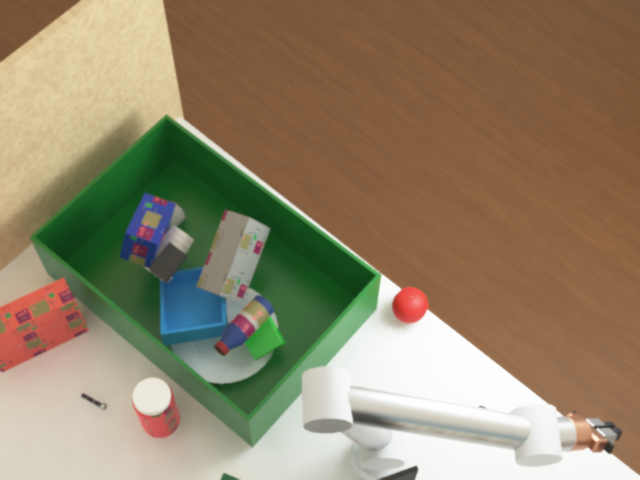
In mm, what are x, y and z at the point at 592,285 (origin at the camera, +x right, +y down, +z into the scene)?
(778, 130, 2967)

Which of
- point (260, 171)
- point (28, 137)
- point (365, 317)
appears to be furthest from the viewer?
point (260, 171)

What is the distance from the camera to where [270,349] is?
213.1cm

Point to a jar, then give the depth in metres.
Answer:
(156, 407), 1.969 metres

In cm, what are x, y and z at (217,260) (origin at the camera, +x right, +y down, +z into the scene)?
(-20.8, 4.2, 210.9)

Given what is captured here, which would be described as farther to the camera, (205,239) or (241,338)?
(205,239)

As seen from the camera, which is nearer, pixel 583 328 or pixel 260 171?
pixel 583 328

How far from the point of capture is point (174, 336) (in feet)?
6.895

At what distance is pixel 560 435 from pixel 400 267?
3.859 feet

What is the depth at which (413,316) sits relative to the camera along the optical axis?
7.131ft

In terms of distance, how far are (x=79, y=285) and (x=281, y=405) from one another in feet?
1.570

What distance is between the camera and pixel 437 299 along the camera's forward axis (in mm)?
2940

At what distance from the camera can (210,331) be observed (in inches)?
82.85

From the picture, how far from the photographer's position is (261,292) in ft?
7.381

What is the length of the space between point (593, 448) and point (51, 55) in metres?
1.238

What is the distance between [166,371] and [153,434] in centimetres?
13.4

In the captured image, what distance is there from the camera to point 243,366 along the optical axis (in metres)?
2.158

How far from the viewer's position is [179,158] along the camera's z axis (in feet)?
7.807
